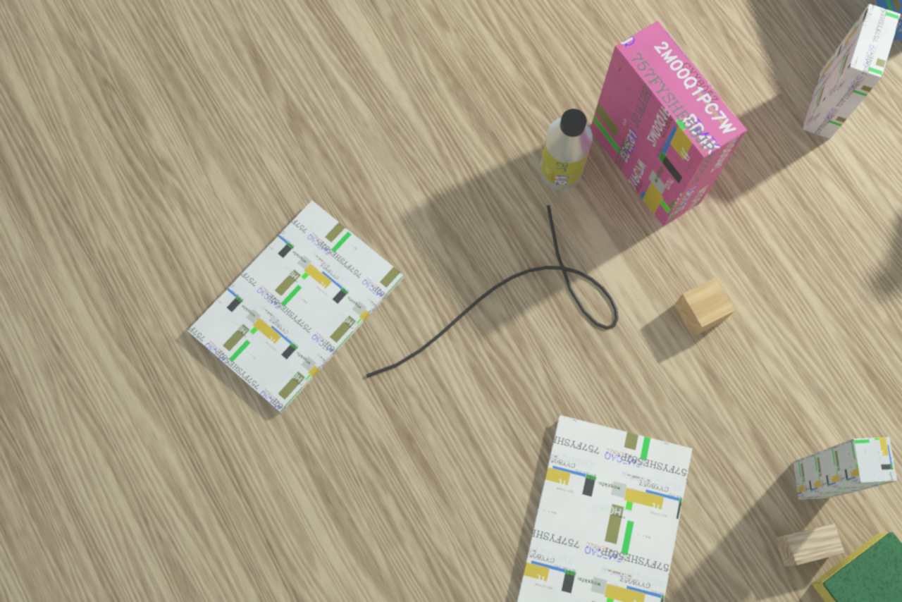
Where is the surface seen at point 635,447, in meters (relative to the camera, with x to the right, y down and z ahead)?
(0.217, 0.172, 1.153)

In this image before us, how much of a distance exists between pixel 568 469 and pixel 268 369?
377 mm

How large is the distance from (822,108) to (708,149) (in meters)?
0.270

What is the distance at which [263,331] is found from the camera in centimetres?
119.5

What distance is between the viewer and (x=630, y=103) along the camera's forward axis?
3.722 feet

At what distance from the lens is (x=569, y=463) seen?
1.147 m

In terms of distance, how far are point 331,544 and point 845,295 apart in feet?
2.291

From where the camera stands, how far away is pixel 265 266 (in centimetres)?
121.9

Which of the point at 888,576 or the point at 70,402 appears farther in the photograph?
the point at 70,402

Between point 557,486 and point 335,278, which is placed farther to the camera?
point 335,278

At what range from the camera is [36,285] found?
4.019ft

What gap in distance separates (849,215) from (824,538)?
1.363 ft

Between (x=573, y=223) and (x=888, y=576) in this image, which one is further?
(x=573, y=223)

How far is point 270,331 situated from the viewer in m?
1.195

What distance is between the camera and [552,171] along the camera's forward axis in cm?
122.0

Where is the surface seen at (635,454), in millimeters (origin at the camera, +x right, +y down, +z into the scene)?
(216, 180, 1150)

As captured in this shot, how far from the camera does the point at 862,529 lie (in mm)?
1141
